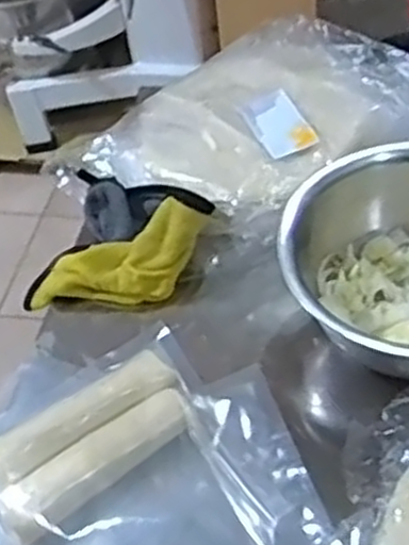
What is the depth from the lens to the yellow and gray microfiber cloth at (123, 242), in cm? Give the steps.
Edges: (25, 309), (213, 204)
Physical size across the line of sight ≈ 17.5 cm
Size in the image = sqrt((213 - 25)^2 + (309 - 204)^2) = 215 px
Focal length ≈ 800 px
Distance from the camera = focal length * physical size / size in the image = 800 * 17.5 / 215 = 65.1 cm
